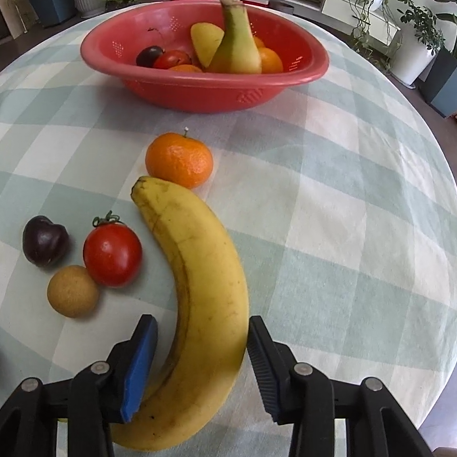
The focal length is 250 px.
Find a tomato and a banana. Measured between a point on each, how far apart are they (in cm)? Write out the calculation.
Tomato: at (111, 248), depth ≈ 10.8 cm
Banana: at (194, 382), depth ≈ 9.5 cm
Gap across the image ≈ 6.9 cm
Depth gap = 10.8 - 9.5 = 1.3 cm
Distance = sqrt(gap across the image^2 + depth gap^2) = sqrt(6.9^2 + 1.3^2) = 7.0 cm
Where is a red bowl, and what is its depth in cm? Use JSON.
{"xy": [216, 93], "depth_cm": 12.5}
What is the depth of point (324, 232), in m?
0.14
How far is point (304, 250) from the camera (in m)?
0.14
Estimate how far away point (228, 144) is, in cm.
15.5
